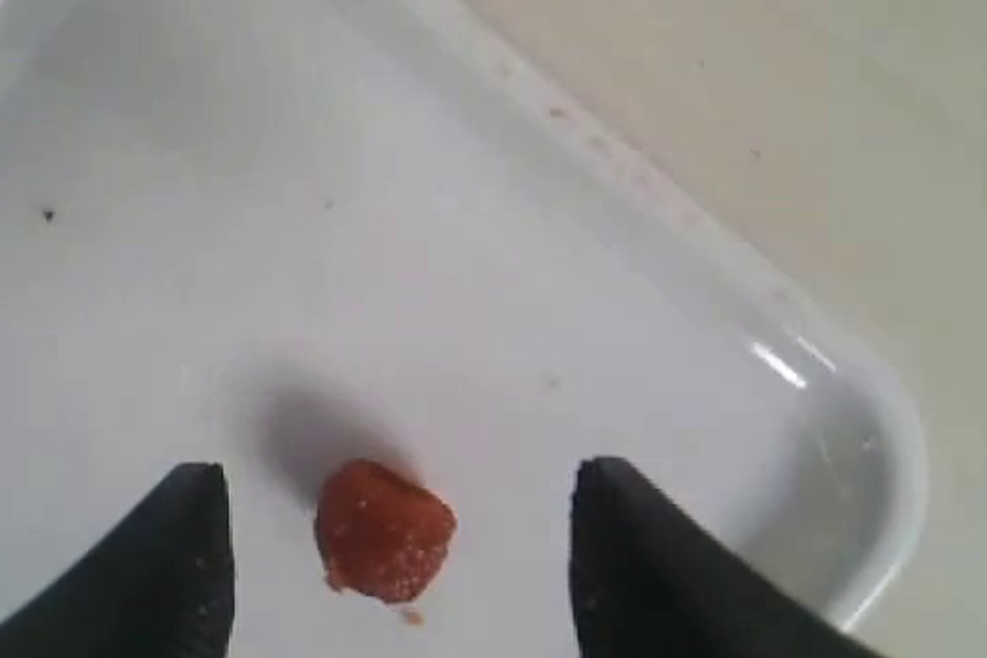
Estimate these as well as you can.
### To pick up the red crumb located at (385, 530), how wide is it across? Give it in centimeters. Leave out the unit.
2.3

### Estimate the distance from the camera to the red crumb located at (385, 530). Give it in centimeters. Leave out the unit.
16.0

